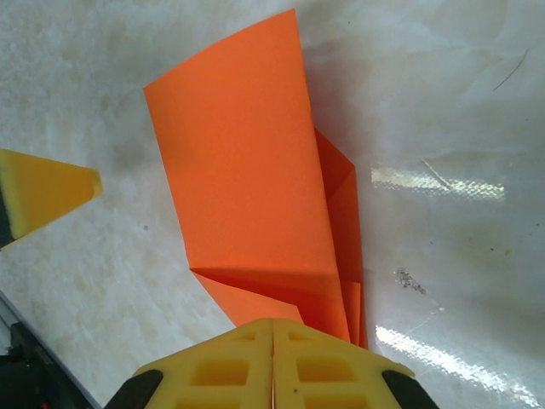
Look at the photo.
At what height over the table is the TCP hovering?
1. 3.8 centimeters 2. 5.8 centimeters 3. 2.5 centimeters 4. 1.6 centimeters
2.
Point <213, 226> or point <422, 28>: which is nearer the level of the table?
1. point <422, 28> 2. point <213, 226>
1.
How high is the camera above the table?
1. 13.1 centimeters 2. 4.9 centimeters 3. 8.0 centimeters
1.
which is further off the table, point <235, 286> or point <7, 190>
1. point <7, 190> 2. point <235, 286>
1.
